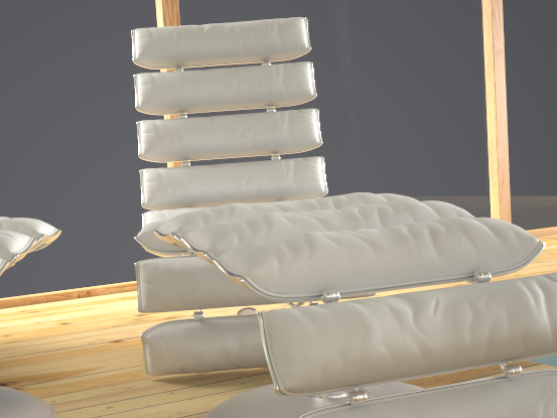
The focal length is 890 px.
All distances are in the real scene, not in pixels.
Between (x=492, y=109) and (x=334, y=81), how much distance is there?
3.29 feet

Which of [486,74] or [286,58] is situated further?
[486,74]

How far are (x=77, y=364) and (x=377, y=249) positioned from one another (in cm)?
123

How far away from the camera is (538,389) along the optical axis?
57.2 inches

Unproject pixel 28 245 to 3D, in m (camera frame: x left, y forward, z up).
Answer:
(0.50, 1.75, -0.07)

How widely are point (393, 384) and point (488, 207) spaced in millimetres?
3203

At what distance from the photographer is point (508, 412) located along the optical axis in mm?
1407

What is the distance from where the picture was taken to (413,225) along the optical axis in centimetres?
153

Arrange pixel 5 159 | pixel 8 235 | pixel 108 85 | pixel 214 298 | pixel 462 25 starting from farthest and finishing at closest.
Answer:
pixel 462 25 > pixel 108 85 > pixel 5 159 > pixel 214 298 > pixel 8 235

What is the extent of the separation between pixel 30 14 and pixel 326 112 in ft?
4.85

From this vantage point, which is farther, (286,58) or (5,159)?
(5,159)

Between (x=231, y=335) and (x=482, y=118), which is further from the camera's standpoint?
(x=482, y=118)

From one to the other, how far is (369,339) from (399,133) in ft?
11.0

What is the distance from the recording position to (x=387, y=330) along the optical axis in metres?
1.31

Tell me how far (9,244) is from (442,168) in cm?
331

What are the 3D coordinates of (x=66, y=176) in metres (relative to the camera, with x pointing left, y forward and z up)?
(0.88, 3.66, 0.13)

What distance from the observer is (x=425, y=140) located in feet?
15.2

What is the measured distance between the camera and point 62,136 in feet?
12.0

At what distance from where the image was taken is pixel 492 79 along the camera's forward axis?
4.86 metres

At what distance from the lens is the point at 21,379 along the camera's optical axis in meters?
2.24

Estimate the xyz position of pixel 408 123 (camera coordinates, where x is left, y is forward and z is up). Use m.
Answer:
(-0.65, 4.58, 0.43)

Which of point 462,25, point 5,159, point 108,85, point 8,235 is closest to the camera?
point 8,235

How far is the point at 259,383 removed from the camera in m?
2.08
